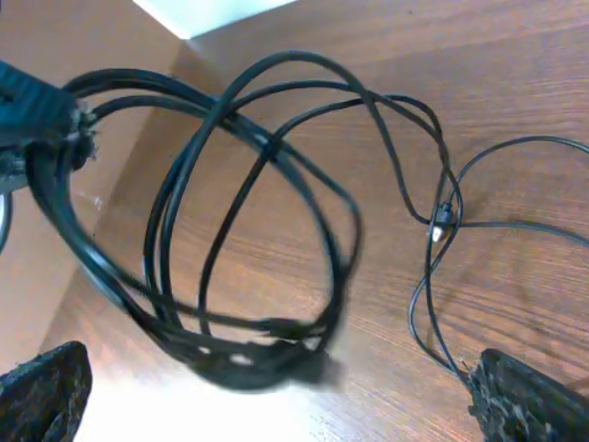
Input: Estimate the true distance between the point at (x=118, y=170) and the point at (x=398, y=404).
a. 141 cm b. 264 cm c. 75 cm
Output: c
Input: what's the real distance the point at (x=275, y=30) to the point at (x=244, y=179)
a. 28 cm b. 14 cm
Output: a
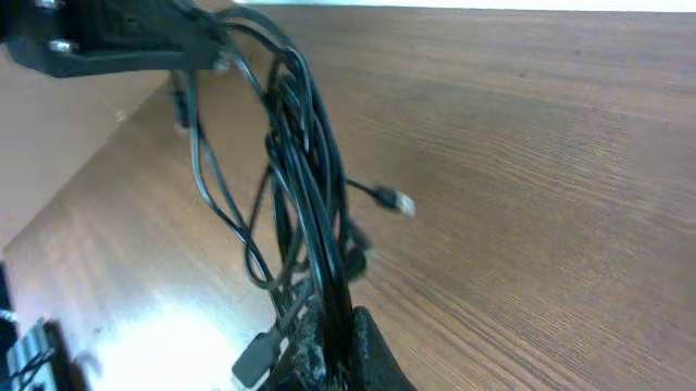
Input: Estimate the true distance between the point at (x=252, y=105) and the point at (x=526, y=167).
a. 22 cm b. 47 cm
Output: b
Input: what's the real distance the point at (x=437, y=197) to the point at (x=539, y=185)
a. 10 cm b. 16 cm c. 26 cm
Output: a
